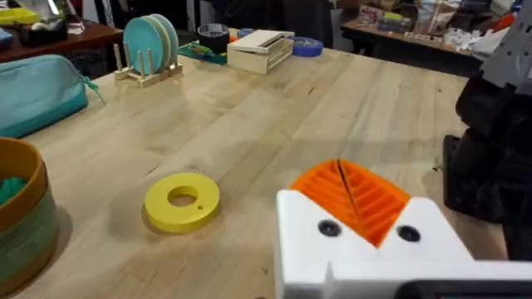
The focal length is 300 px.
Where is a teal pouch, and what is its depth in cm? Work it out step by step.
Pixel: (38, 91)
Opposite edges: (38, 57), (50, 124)
Size in the image = √((50 - 38)² + (124 - 57)²) = 68 px
Physical size ≈ 11.1 cm
Depth = focal length × physical size / size in the image = 300 × 11.1 / 68 = 49.0 cm
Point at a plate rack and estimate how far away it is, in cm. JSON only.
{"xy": [148, 80], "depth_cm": 65.6}
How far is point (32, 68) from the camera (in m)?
0.489
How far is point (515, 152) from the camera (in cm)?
33.8
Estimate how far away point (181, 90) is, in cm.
65.1
